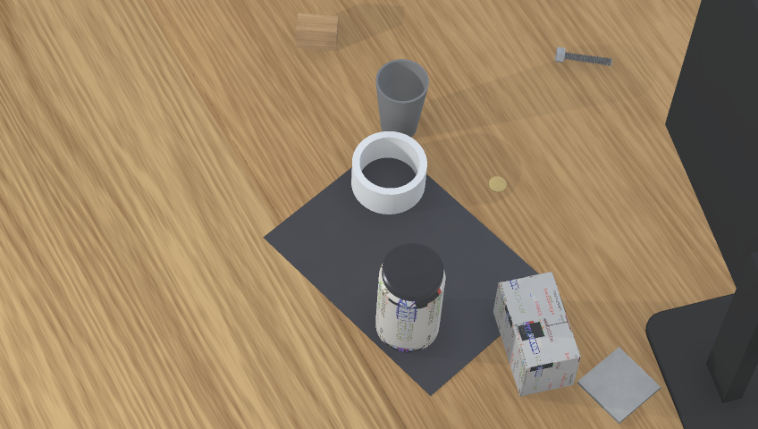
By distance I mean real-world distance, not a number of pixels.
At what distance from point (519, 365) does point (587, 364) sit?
10.7cm

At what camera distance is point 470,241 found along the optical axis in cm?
241.2

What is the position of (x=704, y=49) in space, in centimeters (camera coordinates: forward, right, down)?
(216.4, 36.8, -18.6)

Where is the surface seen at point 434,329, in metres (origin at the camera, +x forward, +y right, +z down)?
(2.304, 0.067, 0.138)

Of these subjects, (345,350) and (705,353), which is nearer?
(705,353)

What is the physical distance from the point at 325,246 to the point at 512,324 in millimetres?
277

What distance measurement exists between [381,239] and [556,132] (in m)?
0.28

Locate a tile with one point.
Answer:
[619,385]

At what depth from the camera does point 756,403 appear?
7.547ft

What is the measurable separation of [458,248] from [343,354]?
0.74m

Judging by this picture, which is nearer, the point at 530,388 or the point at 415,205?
the point at 530,388

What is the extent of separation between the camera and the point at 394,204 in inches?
94.79

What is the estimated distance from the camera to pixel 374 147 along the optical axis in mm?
2440

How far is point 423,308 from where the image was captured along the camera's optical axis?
2.23 meters

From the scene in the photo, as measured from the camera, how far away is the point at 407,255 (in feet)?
7.33

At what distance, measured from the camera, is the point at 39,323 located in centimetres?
311.3

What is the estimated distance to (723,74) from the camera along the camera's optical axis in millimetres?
2125

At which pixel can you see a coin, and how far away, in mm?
(497,184), 2456 mm

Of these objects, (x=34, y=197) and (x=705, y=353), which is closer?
(x=705, y=353)
